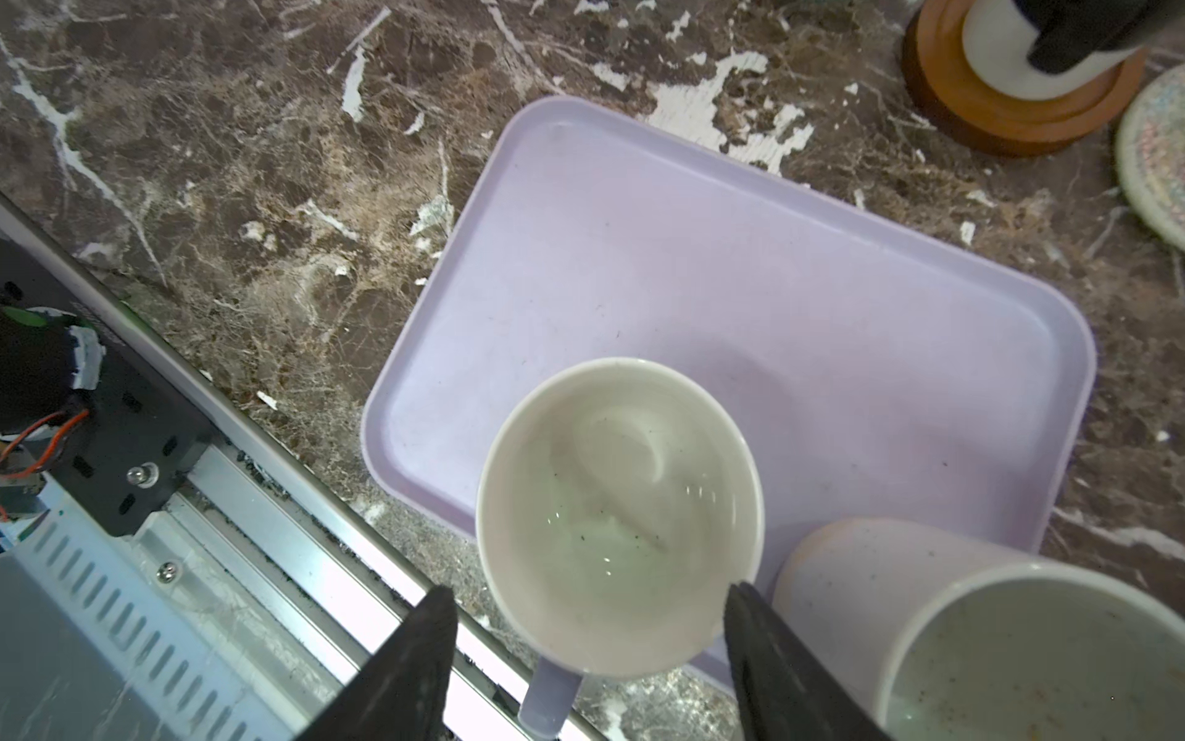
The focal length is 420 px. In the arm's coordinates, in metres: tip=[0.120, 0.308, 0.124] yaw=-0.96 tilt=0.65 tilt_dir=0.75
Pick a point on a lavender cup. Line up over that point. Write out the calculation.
Lavender cup: pixel (615, 514)
Going straight down, the gripper lands at: (607, 525)
Gap right in the image ≈ 0.003 m
Gap up in the image ≈ 0.005 m
Image right, in the arm's axes = (cos(yaw), sin(yaw)) = (cos(-0.96), sin(-0.96)) = (0.574, -0.819)
Image up, in the arm's axes = (-sin(yaw), cos(yaw)) = (0.819, 0.574)
Move = gap right × image right + gap up × image up = 0.003 × (0.574, -0.819) + 0.005 × (0.819, 0.574) = (0.006, 0.000) m
Target = tip + move = (0.120, 0.308) + (0.006, 0.000) = (0.126, 0.308) m
Distance to move = √(0.006² + 0.000²) = 0.006 m
Already lined up (within 0.02 m)? 0.006 < 0.02, so yes
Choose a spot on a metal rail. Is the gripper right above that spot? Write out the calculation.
Metal rail: pixel (270, 514)
Going straight down, the gripper lands at: (607, 525)
Gap right in the image ≈ -0.184 m
Gap up in the image ≈ 0.003 m
Image right, in the arm's axes = (cos(yaw), sin(yaw)) = (cos(-0.96), sin(-0.96)) = (0.574, -0.819)
Image up, in the arm's axes = (-sin(yaw), cos(yaw)) = (0.819, 0.574)
Move = gap right × image right + gap up × image up = -0.184 × (0.574, -0.819) + 0.003 × (0.819, 0.574) = (-0.103, 0.152) m
Target = tip + move = (0.120, 0.308) + (-0.103, 0.152) = (0.017, 0.460) m
Distance to move = √((-0.103)² + 0.152²) = 0.184 m
Lined up (within 0.02 m)? 0.184 ≥ 0.02, so no
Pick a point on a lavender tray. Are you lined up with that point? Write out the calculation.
Lavender tray: pixel (769, 288)
Going straight down, the gripper lands at: (607, 525)
Gap right in the image ≈ 0.086 m
Gap up in the image ≈ 0.111 m
Image right, in the arm's axes = (cos(yaw), sin(yaw)) = (cos(-0.96), sin(-0.96)) = (0.574, -0.819)
Image up, in the arm's axes = (-sin(yaw), cos(yaw)) = (0.819, 0.574)
Move = gap right × image right + gap up × image up = 0.086 × (0.574, -0.819) + 0.111 × (0.819, 0.574) = (0.140, -0.007) m
Target = tip + move = (0.120, 0.308) + (0.140, -0.007) = (0.260, 0.301) m
Distance to move = √(0.140² + (-0.007)²) = 0.140 m
Lined up (within 0.02 m)? 0.140 ≥ 0.02, so no
